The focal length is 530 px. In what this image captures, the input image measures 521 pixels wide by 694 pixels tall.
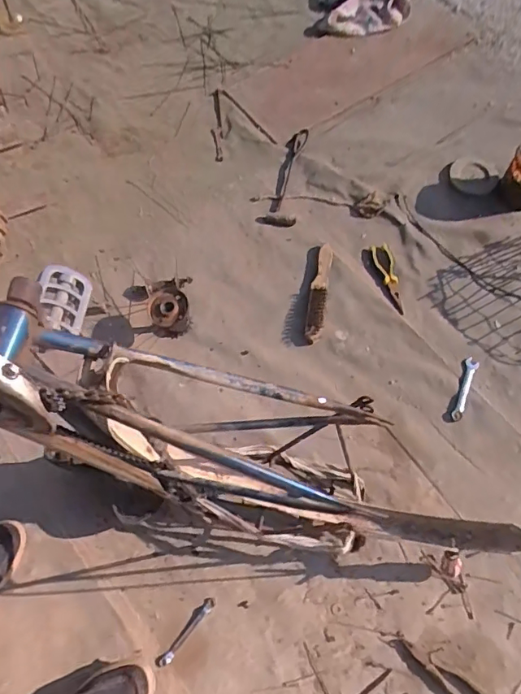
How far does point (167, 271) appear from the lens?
4.016 ft

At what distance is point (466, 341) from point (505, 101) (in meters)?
0.659

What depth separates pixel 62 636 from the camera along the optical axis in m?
0.914

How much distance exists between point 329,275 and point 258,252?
0.176m

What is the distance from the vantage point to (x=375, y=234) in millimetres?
1224

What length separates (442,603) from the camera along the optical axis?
3.127ft

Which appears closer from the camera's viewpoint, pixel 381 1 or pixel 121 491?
pixel 121 491

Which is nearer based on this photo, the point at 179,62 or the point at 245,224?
the point at 245,224

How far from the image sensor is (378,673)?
0.903m

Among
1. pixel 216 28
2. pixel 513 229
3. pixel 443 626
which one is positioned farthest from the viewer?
pixel 216 28

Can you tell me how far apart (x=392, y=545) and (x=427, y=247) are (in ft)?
2.169

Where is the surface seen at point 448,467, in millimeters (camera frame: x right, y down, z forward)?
(376, 242, 1043)

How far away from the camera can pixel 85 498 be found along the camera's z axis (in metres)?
1.000

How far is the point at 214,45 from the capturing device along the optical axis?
1372 mm

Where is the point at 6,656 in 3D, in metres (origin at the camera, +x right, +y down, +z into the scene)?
(-0.448, 0.546, 0.902)

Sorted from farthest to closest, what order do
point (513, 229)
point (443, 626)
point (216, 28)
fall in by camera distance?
point (216, 28)
point (513, 229)
point (443, 626)

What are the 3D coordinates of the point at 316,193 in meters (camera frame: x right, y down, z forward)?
(0.133, -0.361, 1.274)

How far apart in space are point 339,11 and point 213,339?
34.47 inches

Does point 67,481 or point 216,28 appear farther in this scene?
point 216,28

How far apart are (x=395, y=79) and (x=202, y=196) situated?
0.570 metres

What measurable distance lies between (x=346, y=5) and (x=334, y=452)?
1.088 m

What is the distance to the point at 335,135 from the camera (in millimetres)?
1294

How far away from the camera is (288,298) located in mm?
1179
